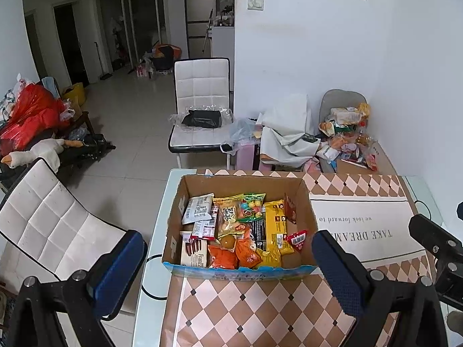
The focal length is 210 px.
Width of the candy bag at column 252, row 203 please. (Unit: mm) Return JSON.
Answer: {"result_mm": 59}
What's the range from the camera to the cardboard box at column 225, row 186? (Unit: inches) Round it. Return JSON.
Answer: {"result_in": 22}
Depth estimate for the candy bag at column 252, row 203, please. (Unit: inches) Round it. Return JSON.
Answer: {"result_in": 21}
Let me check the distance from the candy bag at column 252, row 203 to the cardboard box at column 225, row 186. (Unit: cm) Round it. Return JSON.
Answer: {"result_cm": 8}
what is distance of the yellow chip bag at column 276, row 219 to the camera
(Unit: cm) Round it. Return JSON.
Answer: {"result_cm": 52}
